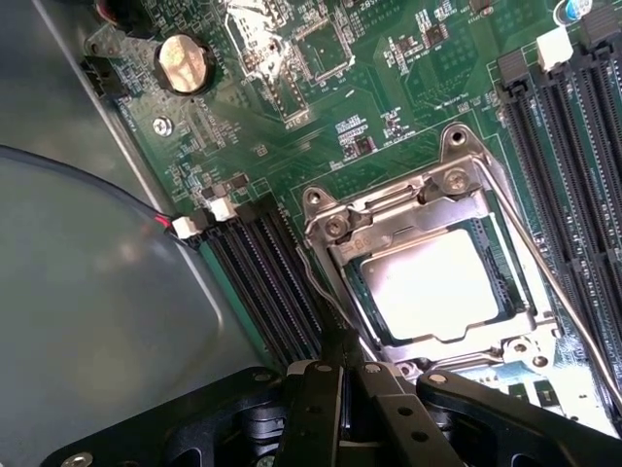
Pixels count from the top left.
Q1. I want the one farther from the camera, the surface at [466, 416] or the surface at [416, 142]. Format: JSON
A1. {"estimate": "surface at [416, 142]"}

Q2. What's the distance to the surface at [335, 260] from the camera position (cm)? Format: JSON
A2. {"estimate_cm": 15.2}

Q3. How far back from the lens is the surface at [89, 225] (cm)? Format: JSON
A3. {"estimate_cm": 13.7}

Q4. The surface at [447, 55] closer than 24 cm to the lens? Format: JSON
A4. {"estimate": true}

